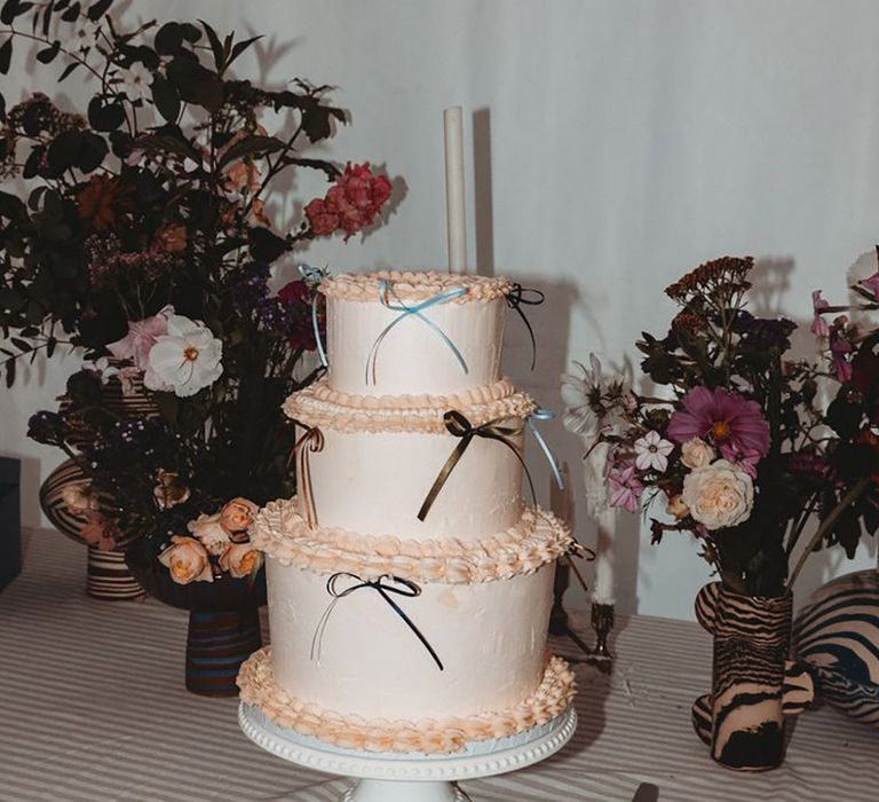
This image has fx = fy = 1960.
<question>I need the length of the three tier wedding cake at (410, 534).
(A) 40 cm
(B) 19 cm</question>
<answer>(A)</answer>
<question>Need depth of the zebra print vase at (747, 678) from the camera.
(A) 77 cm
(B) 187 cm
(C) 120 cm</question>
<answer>(B)</answer>
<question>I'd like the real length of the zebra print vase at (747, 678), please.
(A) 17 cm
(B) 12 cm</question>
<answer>(A)</answer>
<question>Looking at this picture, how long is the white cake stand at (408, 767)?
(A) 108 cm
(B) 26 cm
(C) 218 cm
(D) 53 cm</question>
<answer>(B)</answer>
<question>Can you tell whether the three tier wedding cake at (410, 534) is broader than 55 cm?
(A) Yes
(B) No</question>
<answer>(B)</answer>
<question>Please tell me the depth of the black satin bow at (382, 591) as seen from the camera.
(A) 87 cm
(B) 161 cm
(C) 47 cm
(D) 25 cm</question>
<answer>(B)</answer>
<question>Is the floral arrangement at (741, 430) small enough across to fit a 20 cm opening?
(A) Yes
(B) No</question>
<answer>(B)</answer>
